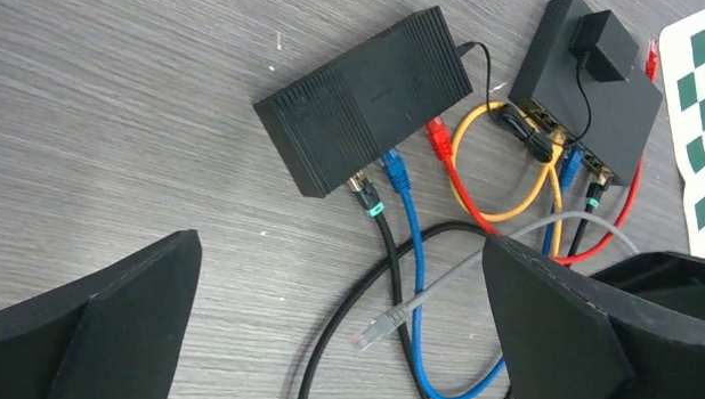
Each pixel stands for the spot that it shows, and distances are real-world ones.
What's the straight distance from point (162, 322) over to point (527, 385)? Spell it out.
Eighty-seven millimetres
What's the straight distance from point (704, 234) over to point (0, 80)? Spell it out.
Six hundred ninety-one millimetres
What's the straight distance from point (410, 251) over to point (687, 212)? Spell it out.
Three hundred ninety-one millimetres
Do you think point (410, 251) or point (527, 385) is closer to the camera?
Point (527, 385)
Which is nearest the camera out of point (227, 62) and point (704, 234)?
Point (227, 62)
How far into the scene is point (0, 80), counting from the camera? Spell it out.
Two hundred thirty-two millimetres
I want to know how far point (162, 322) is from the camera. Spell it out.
One hundred twenty millimetres
